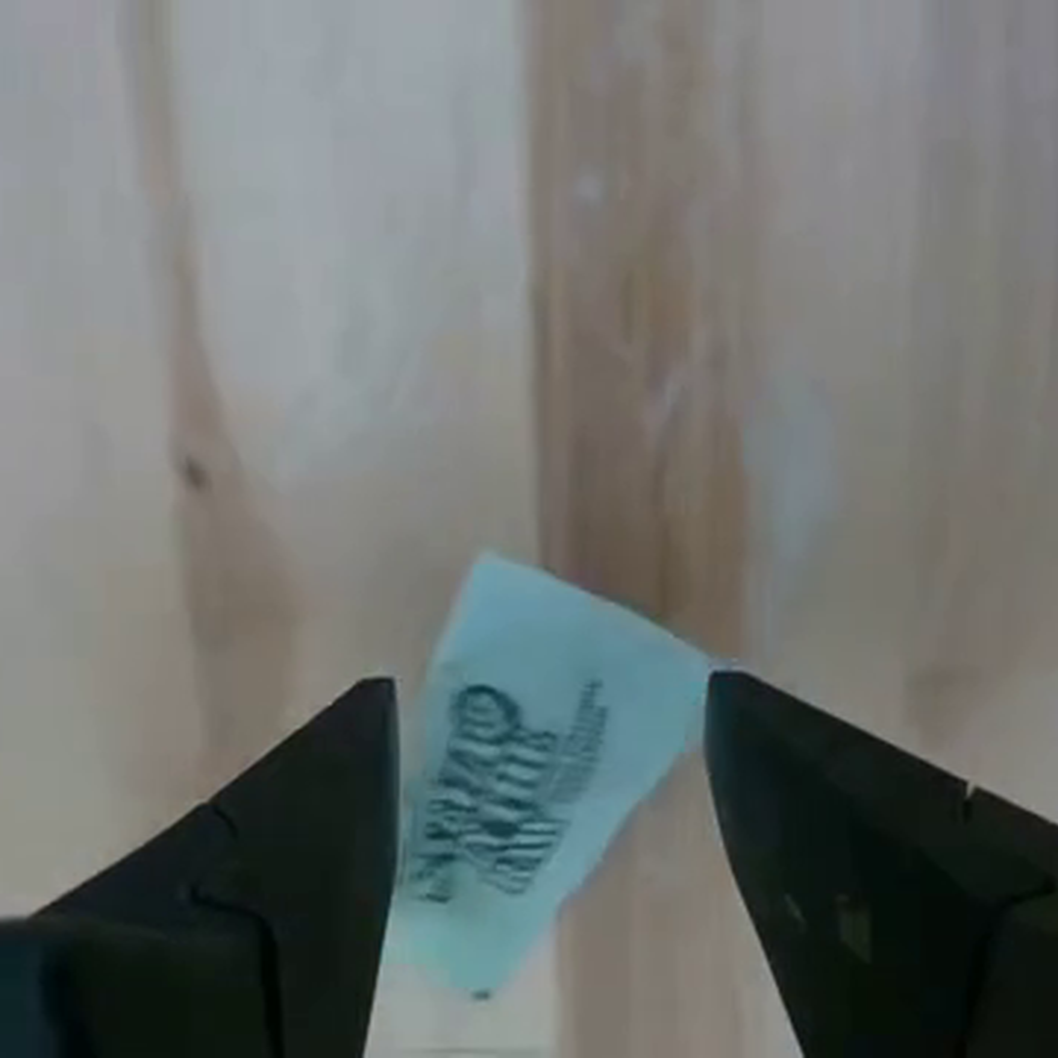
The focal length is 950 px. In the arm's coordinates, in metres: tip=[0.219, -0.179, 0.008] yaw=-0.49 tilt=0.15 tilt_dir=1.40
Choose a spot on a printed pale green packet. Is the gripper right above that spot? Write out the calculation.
Printed pale green packet: at (562, 686)
Spot straight below the gripper: (543, 690)
Offset right in the picture ≈ 0.002 m
Offset up in the picture ≈ 0.000 m
Picture right, in the arm's axes = (cos(yaw), sin(yaw)) = (cos(-0.49), sin(-0.49)) = (0.882, -0.471)
Picture up, in the arm's axes = (-sin(yaw), cos(yaw)) = (0.471, 0.882)
Move = offset right · picture right + offset up · picture up = 0.002 · (0.882, -0.471) + 0.000 · (0.471, 0.882) = (0.002, -0.001) m
Goal = tip + move = (0.219, -0.179) + (0.002, -0.001) = (0.221, -0.180) m
Length of the move = √(0.002² + (-0.001)²) = 0.002 m
Lined up (within 0.02 m)? 0.002 < 0.02, so yes
